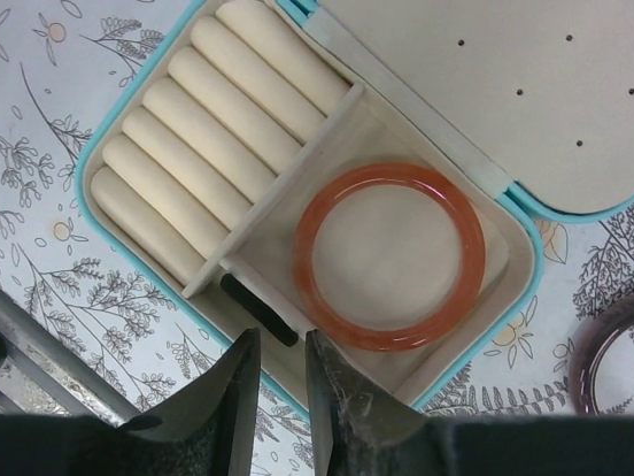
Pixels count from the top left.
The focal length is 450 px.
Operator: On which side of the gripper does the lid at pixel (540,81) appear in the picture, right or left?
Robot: Right.
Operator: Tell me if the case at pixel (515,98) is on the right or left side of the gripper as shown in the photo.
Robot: Right.
